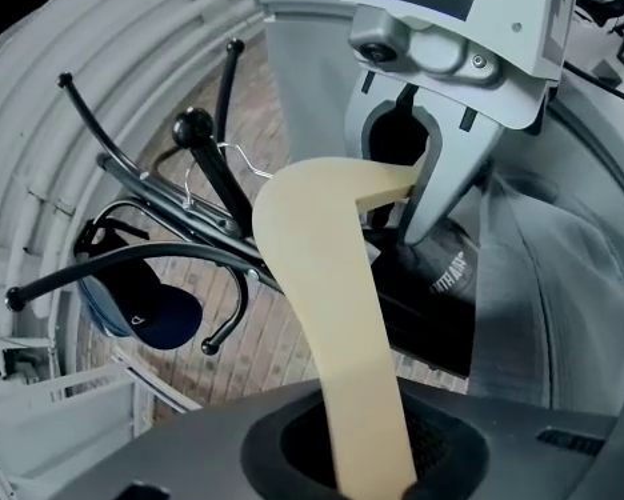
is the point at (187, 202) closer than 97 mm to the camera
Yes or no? No.
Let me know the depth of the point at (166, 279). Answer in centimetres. 76
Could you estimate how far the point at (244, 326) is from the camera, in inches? 26
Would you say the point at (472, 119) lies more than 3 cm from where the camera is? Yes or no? Yes.
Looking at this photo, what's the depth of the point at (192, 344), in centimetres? 68
